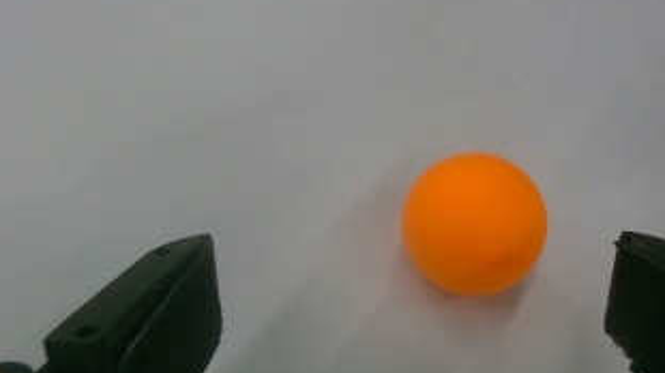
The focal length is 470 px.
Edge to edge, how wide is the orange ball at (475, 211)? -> Roughly 1.5 inches.
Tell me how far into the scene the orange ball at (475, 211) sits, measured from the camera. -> Roughly 4.6 inches.
